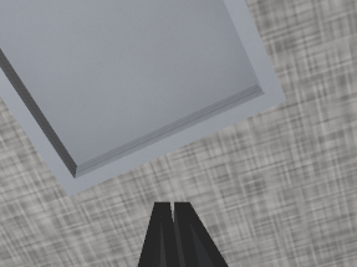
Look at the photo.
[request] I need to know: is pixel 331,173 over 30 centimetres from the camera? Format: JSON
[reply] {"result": false}
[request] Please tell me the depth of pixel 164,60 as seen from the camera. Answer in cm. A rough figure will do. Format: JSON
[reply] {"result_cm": 12}
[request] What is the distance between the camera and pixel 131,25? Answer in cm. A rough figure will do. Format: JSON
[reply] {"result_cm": 12}
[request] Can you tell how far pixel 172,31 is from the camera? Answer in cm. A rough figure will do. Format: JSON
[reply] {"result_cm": 12}
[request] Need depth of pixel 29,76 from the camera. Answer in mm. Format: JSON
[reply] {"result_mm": 120}
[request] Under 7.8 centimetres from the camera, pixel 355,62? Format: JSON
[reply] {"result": false}
